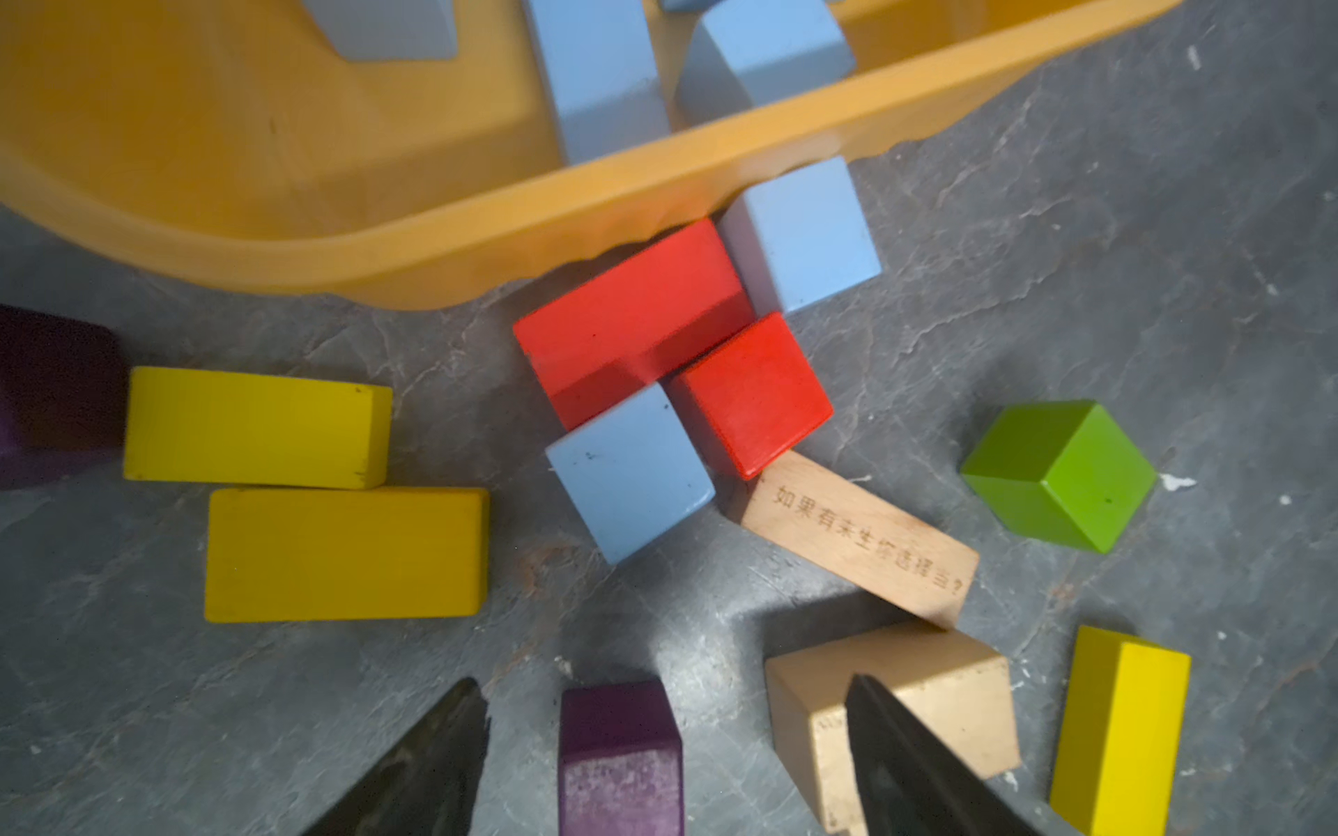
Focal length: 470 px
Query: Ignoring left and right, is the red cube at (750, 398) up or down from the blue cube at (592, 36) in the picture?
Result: down
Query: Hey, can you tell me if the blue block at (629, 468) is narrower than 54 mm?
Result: yes
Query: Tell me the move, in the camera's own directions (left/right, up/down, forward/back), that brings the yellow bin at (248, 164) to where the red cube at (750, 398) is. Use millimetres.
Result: right: 122 mm, then down: 54 mm, then back: 0 mm
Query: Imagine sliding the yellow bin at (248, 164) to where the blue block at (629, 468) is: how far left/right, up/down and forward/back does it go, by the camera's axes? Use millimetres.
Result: right: 94 mm, then down: 69 mm, then back: 7 mm
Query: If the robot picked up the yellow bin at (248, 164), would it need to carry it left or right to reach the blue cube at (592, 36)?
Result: right
